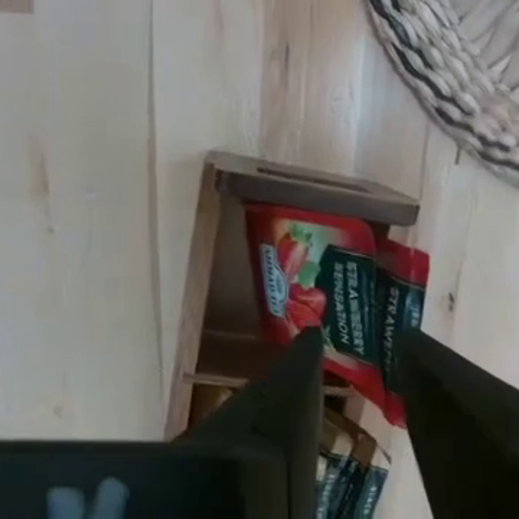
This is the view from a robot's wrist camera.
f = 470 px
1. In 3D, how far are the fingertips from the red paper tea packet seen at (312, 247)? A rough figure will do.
0.07 m, roughly.
